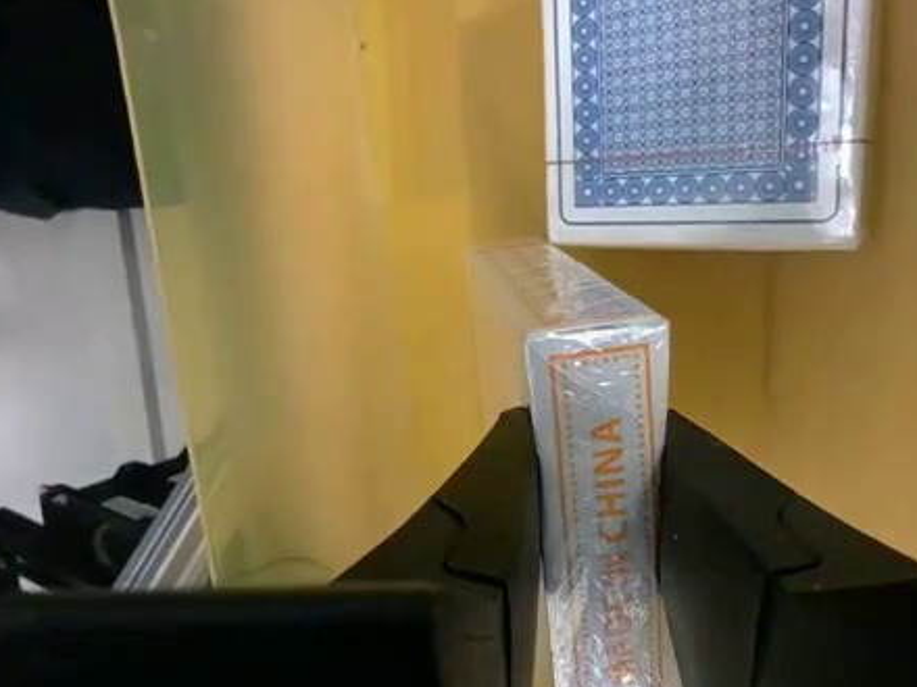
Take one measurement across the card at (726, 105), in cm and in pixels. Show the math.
Physical span ≈ 5.6 cm
Endpoints: (549, 105), (863, 105)
Span in the image = 863 - 549 = 314 px
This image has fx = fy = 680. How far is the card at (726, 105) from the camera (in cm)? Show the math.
Depth = focal length × physical span / span in the image = 680 × 5.6 / 314 = 12.1 cm
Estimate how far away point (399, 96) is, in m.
0.170
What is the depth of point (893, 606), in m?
0.043
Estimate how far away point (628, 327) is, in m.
0.085
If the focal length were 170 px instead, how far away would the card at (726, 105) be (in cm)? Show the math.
Depth = focal length × physical span / span in the image = 170 × 5.6 / 314 = 3.0 cm
